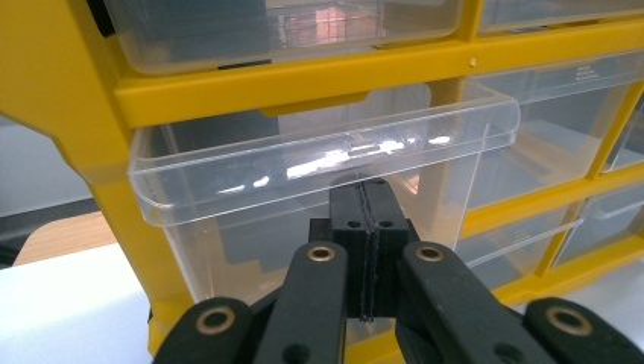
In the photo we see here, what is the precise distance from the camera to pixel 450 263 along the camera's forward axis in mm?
71

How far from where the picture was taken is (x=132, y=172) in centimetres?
6.9

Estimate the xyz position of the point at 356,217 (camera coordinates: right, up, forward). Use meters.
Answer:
(0.009, -0.009, 0.087)

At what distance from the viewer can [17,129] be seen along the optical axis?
42.69 inches

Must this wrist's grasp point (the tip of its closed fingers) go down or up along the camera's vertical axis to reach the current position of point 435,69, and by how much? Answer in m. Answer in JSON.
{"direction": "up", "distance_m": 0.049}

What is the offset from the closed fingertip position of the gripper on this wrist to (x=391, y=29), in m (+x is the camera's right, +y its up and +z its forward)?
(0.014, 0.061, 0.001)

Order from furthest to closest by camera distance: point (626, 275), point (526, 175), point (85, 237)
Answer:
1. point (85, 237)
2. point (626, 275)
3. point (526, 175)

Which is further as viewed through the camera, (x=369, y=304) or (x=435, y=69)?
(x=435, y=69)

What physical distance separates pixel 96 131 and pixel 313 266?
0.068m

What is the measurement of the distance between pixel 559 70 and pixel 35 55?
7.12 inches

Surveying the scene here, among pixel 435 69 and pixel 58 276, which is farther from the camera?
pixel 58 276

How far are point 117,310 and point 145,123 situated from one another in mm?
254

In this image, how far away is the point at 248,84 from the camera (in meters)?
0.099

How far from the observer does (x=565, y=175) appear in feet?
0.666

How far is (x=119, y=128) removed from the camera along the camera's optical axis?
88 millimetres

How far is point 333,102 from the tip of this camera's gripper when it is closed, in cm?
3.6

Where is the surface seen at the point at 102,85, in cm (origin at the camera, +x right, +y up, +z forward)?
(-5.5, 2.4, 8.2)

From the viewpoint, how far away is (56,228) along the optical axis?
0.393 m

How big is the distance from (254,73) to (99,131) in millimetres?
45

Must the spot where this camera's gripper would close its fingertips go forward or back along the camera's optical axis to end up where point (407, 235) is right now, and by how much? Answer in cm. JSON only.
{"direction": "back", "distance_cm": 3.1}

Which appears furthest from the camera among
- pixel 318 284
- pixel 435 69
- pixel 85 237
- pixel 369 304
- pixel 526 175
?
pixel 85 237

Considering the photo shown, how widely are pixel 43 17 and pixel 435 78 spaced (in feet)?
0.375

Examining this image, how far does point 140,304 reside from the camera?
28.1cm

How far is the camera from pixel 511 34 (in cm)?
13.2

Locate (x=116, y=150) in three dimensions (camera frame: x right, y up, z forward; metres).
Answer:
(-0.057, 0.009, 0.091)

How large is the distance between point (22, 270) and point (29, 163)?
3.695ft

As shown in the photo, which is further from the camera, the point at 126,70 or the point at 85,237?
the point at 85,237
